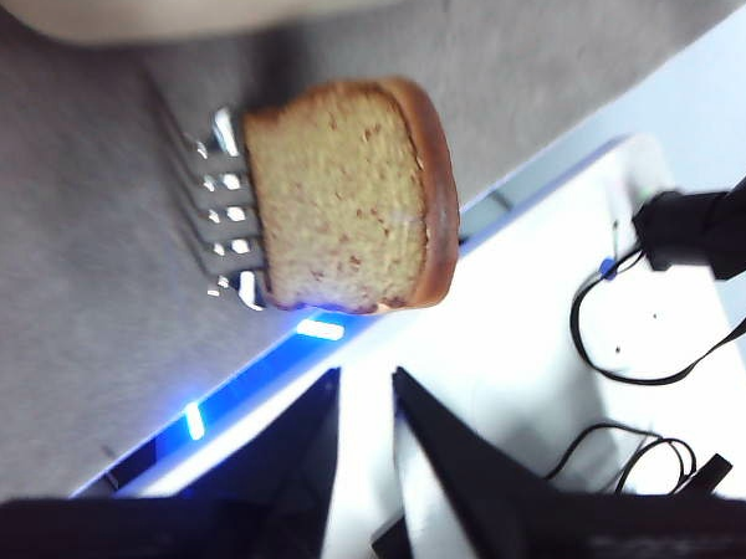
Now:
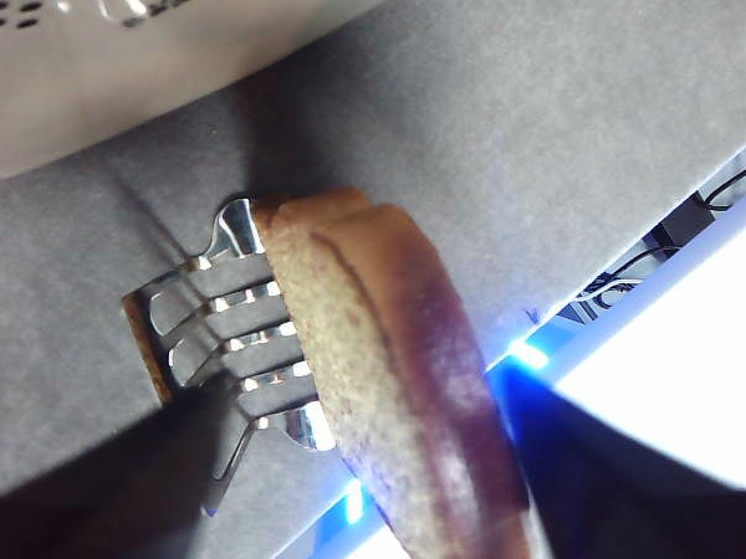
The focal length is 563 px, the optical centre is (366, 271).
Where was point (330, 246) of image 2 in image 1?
[365, 90]
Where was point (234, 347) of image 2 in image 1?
[211, 215]
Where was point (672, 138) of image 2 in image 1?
[498, 142]
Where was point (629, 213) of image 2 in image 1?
[472, 183]
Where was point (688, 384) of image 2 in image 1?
[496, 305]
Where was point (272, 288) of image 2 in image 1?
[245, 180]
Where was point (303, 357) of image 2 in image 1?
[259, 235]
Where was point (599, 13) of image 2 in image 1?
[466, 56]
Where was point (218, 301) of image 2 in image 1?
[206, 178]
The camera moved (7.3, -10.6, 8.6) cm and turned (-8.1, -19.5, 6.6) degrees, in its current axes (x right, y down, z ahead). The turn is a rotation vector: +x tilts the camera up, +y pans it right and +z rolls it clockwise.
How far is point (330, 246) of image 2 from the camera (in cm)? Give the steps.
Match in image 1: (365, 90)
Lens distortion: small
Without the rotation = (365, 90) rotated by (8.1, 19.5, -6.6) degrees = (541, -27)
Parallax in y = -27 − 246 = -273 px
Pixels from centre = -27 − 271 = -298 px
Depth = (focal length × move down − pixels from centre × move ahead) ÷ parallax = (563 × (-10.6) − (-298) × 8.6) ÷ (-273) = (-5967.8 − (-2562.8)) ÷ (-273) = -3405 ÷ (-273) = 12.5 cm
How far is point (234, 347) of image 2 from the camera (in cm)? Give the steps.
Match in image 1: (211, 215)
Lens distortion: small
Without the rotation = (211, 215) rotated by (8.1, 19.5, -6.6) degrees = (395, 143)
Parallax in y = 143 − 347 = -204 px
Pixels from centre = 143 − 271 = -128 px
Depth = (focal length × move down − pixels from centre × move ahead) ÷ parallax = (563 × (-10.6) − (-128) × 8.6) ÷ (-204) = (-5967.8 − (-1100.8)) ÷ (-204) = -4867 ÷ (-204) = 23.9 cm
